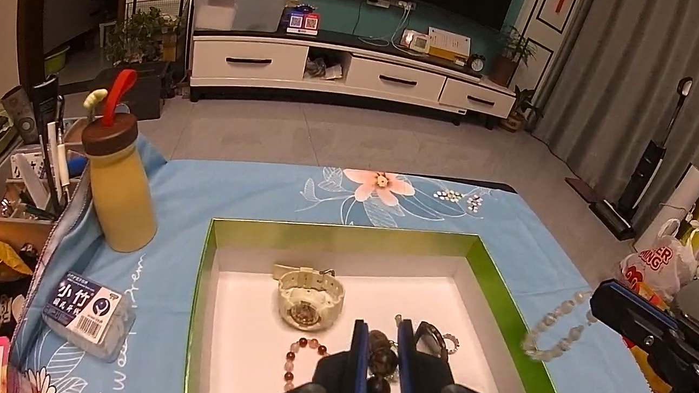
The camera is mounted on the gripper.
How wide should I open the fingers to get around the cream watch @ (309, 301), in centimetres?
about 6.0 cm
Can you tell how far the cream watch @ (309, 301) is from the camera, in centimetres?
about 27.6 cm
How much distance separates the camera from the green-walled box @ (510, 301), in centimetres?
about 30.1 cm
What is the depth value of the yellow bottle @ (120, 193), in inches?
about 9.9 in
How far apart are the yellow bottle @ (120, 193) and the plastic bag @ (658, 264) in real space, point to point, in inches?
about 54.8 in
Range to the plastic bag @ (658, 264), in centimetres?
about 87.2 cm
